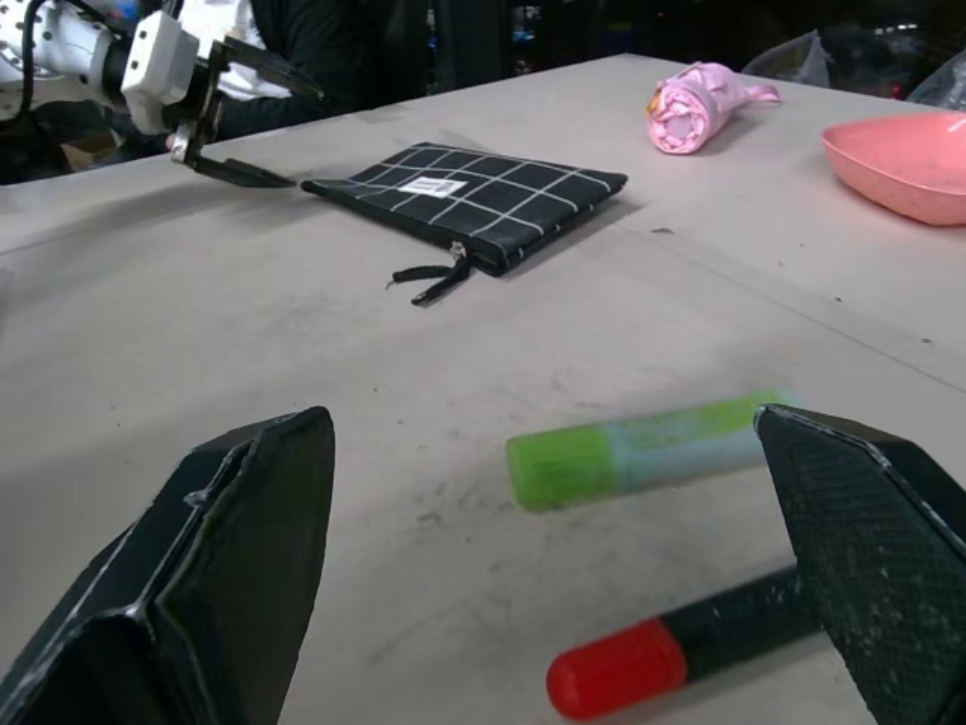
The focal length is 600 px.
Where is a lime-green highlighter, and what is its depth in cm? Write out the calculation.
Pixel: (581, 464)
Opposite edges: (648, 416), (661, 483)
Size in the image = √((661 - 648)² + (483 - 416)²) = 68 px
Physical size ≈ 2.4 cm
Depth = focal length × physical size / size in the image = 600 × 2.4 / 68 = 21.2 cm
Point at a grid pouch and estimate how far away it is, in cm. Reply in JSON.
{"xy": [488, 207], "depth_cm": 37.5}
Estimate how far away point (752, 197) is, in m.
0.40
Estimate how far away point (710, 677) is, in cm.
15.7
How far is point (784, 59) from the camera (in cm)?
86.7
